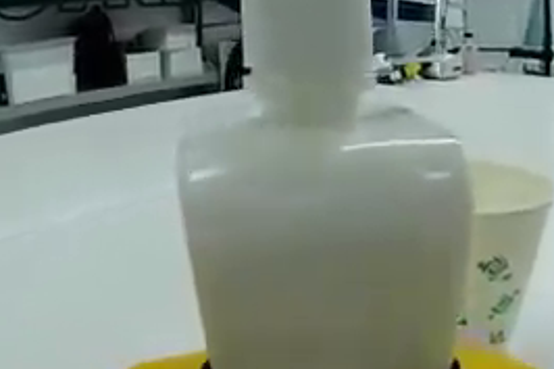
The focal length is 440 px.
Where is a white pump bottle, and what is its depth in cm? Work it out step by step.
Location: (325, 203)
Opposite edges: (182, 194), (464, 164)
Span in pixels = sqrt((464 - 182)^2 + (194 - 164)^2) = 284 px
Physical span ≈ 5.4 cm
Distance from the camera = focal length * physical span / span in pixels = 440 * 5.4 / 284 = 8.4 cm
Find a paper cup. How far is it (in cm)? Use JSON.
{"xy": [511, 194], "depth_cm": 19.2}
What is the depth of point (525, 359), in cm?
18.9
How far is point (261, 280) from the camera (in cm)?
8.1
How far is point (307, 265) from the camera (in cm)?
8.1
